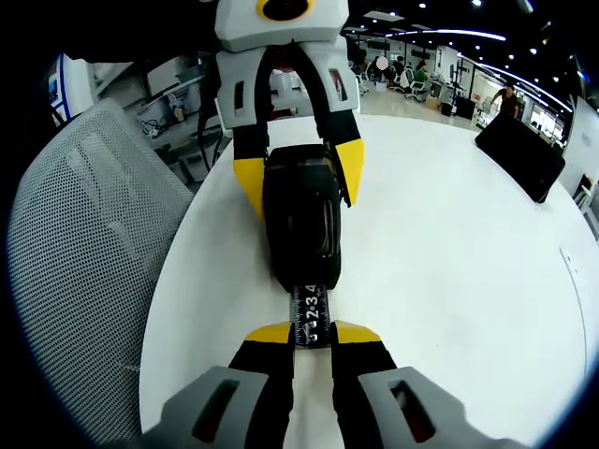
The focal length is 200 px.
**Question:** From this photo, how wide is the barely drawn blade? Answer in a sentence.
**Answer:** The barely drawn blade is approximately 2.3 centimeters in width.

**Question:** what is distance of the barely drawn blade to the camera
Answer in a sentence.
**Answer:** The distance from the camera to the barely drawn blade is 12.1 centimeters.

